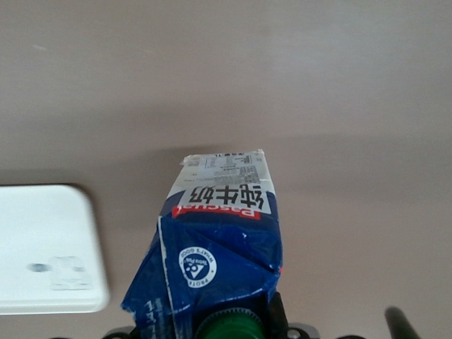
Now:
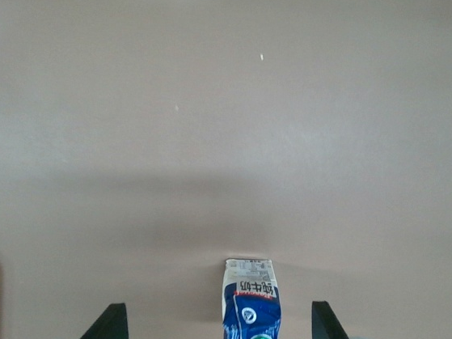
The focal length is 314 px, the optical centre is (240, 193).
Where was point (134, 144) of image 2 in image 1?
[236, 13]
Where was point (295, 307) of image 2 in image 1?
[439, 205]
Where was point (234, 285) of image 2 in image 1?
moved
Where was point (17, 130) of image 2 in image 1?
[72, 12]
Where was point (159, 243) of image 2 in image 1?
[277, 145]
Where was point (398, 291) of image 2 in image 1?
out of view
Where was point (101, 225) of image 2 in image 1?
[202, 131]
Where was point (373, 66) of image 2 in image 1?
out of view
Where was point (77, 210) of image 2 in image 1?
[169, 116]
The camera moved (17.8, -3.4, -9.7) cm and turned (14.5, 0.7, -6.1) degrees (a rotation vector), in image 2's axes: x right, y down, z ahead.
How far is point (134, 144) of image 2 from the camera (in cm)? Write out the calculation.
Same point in image 1: (236, 13)
Lens distortion: small
With the camera's turn undone = (236, 13) rotated by (-14.5, -0.7, 6.1) degrees = (246, 107)
Shift in x = 246 - 134 = 112 px
Pixels from centre = 246 - 240 = 6 px
Depth = (focal length · move right - pixels from centre · move ahead) / shift = (314 · 17.8 - 6 · (-9.7)) / 112 = (5589.2 - (-58.2)) / 112 = 5647.4 / 112 = 50.4 cm
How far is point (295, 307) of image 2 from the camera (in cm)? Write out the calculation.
Same point in image 1: (439, 205)
Lens distortion: small
With the camera's turn undone = (439, 205) rotated by (-14.5, -0.7, 6.1) degrees = (437, 309)
Shift in x = 437 - 295 = 142 px
Pixels from centre = 437 - 240 = 197 px
Depth = (focal length · move right - pixels from centre · move ahead) / shift = (314 · 17.8 - 197 · (-9.7)) / 142 = (5589.2 - (-1910.9)) / 142 = 7500.1 / 142 = 52.8 cm
